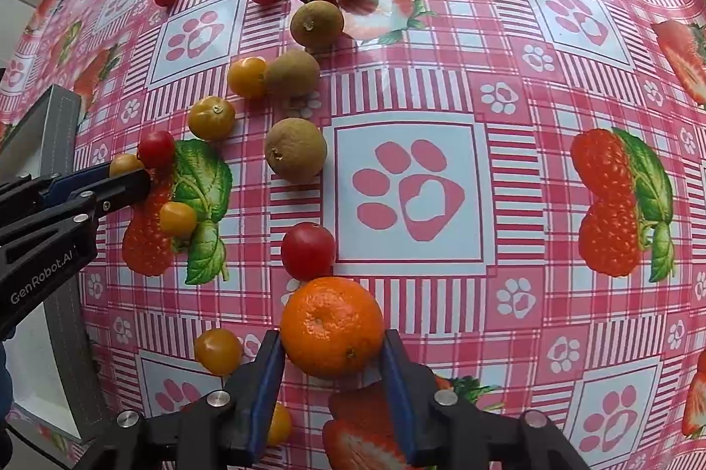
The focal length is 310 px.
one word, left or right: which side of the mandarin @ <331, 326> is the pink strawberry-print cloth @ <483, 52> on in the picture?
right

Please say whether the mandarin @ <331, 326> is narrow enough for gripper fingers that open to 3 inches. Answer yes or no.
yes

Vertically in the image, from the pink strawberry-print cloth @ <483, 52> to the mandarin @ <331, 326>: up or down?
down

